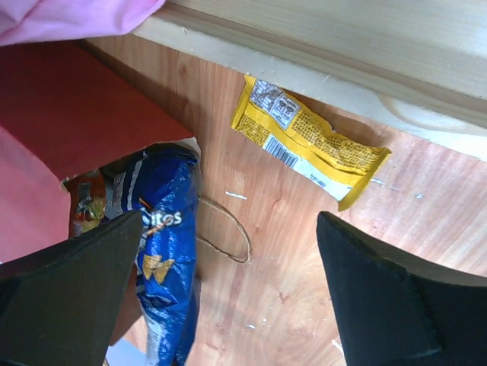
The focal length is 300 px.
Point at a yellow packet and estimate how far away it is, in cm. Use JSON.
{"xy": [271, 117], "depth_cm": 23.1}
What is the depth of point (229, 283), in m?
0.422
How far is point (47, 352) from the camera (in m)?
0.079
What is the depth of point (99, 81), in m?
0.244
